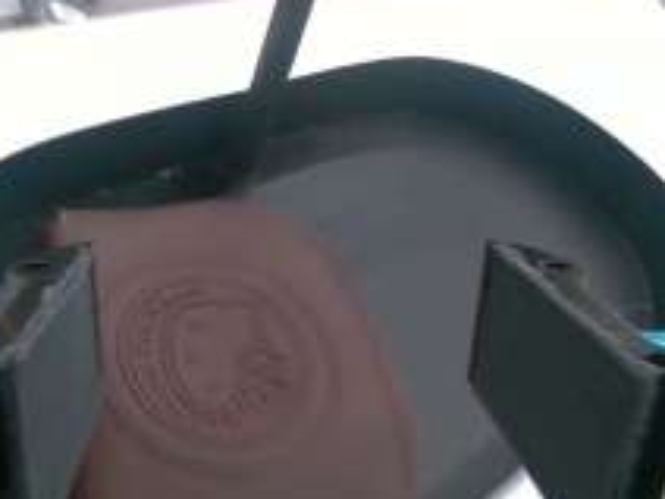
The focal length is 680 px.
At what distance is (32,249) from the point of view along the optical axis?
0.201m

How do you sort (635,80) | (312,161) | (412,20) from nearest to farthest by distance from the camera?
(312,161) < (412,20) < (635,80)

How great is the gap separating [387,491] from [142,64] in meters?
0.219

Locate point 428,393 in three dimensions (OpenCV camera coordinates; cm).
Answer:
(2.9, 4.6, 22.0)

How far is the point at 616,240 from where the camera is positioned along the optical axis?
0.307 m

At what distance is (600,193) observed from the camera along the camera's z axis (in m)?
0.316

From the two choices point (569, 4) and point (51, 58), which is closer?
point (51, 58)

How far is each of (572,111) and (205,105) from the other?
17.1cm

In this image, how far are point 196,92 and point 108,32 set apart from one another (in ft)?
0.175

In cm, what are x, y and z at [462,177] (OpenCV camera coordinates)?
(5.5, -3.1, 31.2)

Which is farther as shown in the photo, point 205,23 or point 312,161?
point 205,23

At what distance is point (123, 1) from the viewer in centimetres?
162.5

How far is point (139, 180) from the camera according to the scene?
0.769 feet

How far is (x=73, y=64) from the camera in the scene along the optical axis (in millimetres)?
286

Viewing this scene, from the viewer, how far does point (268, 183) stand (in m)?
0.265

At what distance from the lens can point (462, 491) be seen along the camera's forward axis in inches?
7.85

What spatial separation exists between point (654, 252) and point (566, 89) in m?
0.150
